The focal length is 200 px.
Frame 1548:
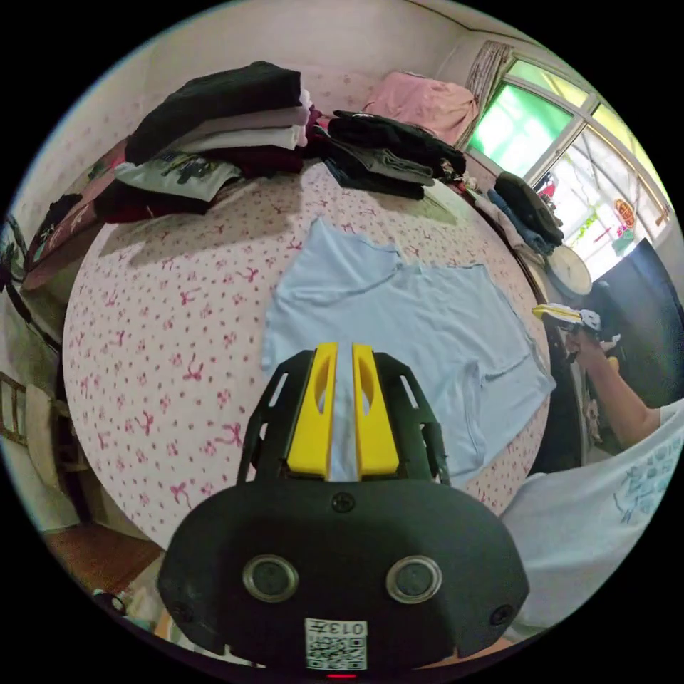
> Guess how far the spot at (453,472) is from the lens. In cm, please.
19.8
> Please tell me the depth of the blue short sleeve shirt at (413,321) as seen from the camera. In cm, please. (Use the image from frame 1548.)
27.7
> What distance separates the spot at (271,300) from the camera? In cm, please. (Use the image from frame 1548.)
23.3
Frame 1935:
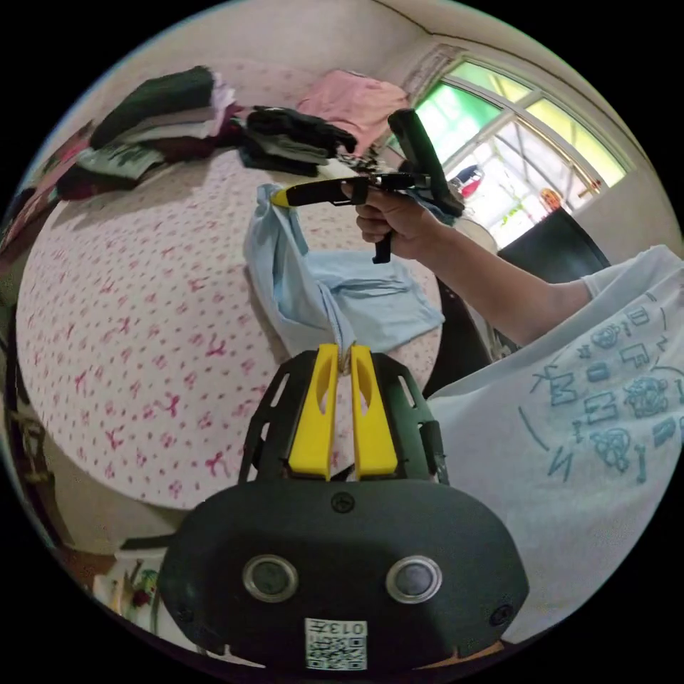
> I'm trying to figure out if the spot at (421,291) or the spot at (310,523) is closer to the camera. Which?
spot at (310,523)
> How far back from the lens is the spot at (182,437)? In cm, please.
16.2
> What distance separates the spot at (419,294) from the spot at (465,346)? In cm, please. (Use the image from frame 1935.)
24.8
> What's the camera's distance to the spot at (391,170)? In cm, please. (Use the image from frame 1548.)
35.6
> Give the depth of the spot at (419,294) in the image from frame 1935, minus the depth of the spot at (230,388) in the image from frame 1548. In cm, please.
30.0
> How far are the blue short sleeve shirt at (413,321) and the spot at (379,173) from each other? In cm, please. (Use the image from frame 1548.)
38.2
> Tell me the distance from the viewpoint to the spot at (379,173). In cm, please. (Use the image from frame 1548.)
36.3
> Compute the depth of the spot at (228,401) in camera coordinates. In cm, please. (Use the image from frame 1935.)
20.4
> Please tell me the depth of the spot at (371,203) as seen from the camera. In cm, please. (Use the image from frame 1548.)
37.3
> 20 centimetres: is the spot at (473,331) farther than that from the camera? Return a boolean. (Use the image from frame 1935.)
True
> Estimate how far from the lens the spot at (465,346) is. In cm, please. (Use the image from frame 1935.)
57.0
